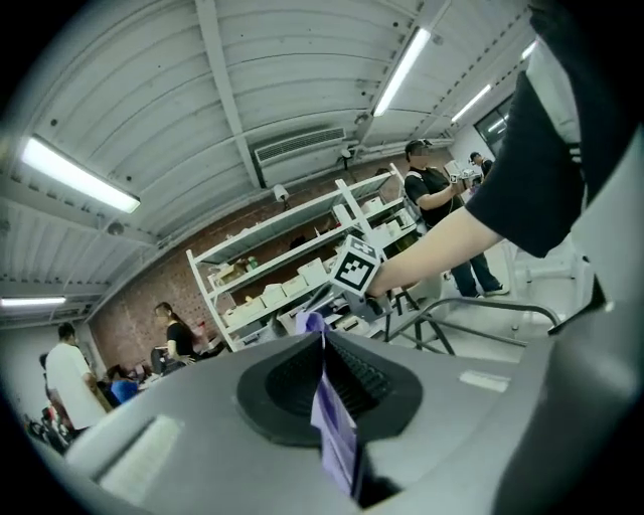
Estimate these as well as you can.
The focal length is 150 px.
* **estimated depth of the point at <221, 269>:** 4.8 feet.
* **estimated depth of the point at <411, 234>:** 7.3 feet.
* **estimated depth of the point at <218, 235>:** 6.8 feet.
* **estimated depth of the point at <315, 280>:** 5.3 feet.
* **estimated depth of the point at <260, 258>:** 7.0 feet.
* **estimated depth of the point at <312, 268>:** 5.3 feet.
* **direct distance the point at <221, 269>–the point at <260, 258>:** 2.3 feet.
